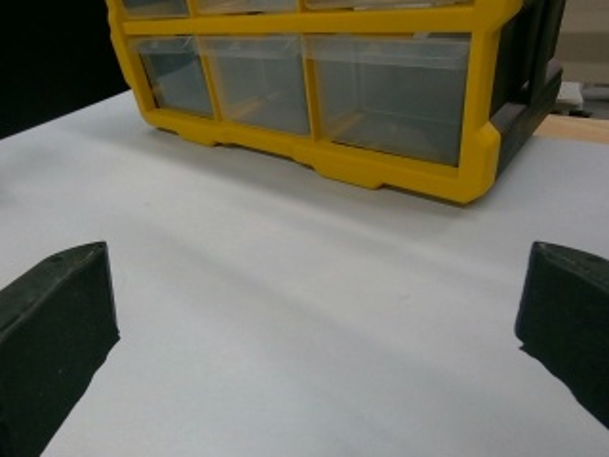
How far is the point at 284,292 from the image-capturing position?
23.1 centimetres

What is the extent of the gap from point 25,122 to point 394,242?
1367 mm

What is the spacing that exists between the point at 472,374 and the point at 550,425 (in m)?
0.031

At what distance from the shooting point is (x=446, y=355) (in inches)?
7.31

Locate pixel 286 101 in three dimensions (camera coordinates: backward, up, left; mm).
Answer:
(-334, 102, 15)

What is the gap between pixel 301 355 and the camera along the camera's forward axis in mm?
195

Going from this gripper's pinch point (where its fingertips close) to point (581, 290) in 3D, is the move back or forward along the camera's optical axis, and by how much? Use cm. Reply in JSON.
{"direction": "back", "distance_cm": 4.7}

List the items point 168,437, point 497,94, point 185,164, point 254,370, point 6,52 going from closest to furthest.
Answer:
point 168,437
point 254,370
point 497,94
point 185,164
point 6,52

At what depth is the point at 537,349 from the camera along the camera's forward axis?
7.5cm

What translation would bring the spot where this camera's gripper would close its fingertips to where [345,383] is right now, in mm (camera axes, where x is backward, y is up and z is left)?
(-67, -60, -16)

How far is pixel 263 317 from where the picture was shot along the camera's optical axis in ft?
0.713

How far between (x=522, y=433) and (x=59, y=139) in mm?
560

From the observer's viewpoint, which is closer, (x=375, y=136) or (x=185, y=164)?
(x=375, y=136)

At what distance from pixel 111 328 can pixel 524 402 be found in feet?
0.508

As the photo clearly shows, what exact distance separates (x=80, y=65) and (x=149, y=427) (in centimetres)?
145.9

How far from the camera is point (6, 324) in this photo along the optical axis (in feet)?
0.191

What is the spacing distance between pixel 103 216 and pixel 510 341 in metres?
0.299

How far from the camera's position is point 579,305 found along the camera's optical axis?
0.217 ft

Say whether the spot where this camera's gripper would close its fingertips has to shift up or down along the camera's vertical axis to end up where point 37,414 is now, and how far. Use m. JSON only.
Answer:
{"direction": "down", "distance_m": 0.023}

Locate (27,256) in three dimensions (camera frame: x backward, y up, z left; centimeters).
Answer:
(-29.5, -2.1, 20.7)

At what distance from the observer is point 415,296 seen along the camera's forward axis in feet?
0.714

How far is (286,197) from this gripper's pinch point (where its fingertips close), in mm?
207

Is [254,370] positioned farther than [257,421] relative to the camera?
Yes

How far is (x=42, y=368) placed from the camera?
0.065 m

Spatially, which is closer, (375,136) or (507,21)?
(507,21)

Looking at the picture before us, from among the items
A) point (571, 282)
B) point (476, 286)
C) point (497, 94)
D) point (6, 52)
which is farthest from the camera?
point (6, 52)

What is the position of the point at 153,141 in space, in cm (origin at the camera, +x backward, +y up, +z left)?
(-45.3, 9.7, 17.0)
